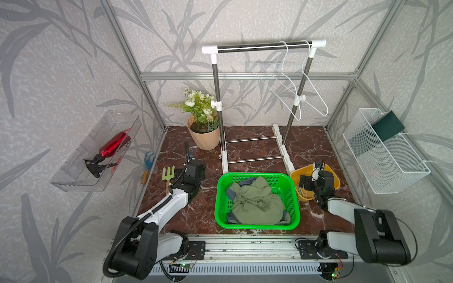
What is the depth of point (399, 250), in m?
0.418
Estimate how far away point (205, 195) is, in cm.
91.5
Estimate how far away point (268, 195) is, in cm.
79.2
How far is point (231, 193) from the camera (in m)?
0.869
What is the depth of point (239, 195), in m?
0.834
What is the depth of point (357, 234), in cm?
46.9
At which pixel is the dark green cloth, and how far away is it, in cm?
(383, 127), 74.8 cm
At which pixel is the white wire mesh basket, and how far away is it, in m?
(389, 170), 0.630 m
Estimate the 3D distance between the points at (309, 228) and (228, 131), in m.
0.742
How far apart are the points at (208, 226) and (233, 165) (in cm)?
35.3
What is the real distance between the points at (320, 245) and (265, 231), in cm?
23.3
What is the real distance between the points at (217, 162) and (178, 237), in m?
0.478
